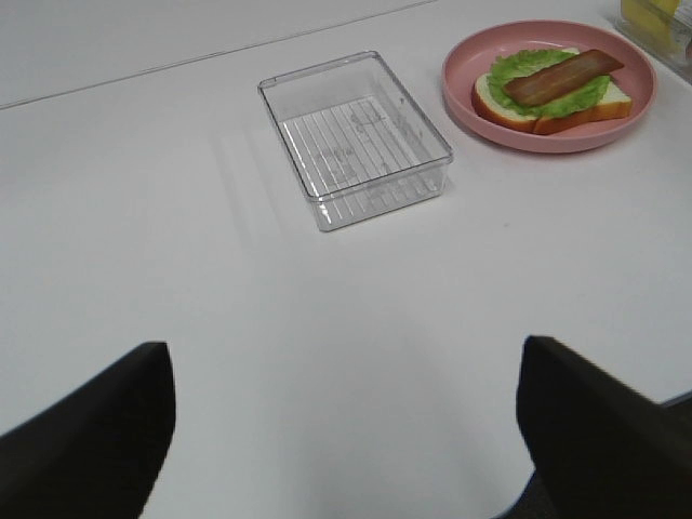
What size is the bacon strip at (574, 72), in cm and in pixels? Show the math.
Physical span ≈ 11.7 cm
Edges: (511, 97), (613, 58)
Apparent span = sqrt((613 - 511)^2 + (97 - 58)^2) = 109 px
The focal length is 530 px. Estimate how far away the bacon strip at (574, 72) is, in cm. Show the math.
Distance from the camera = focal length * physical span / apparent span = 530 * 11.7 / 109 = 56.9 cm
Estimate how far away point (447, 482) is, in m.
0.33
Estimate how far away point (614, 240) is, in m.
0.45
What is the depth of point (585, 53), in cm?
56.5
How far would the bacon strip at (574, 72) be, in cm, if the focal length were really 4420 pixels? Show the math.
Distance from the camera = focal length * physical span / apparent span = 4420 * 11.7 / 109 = 474.4 cm
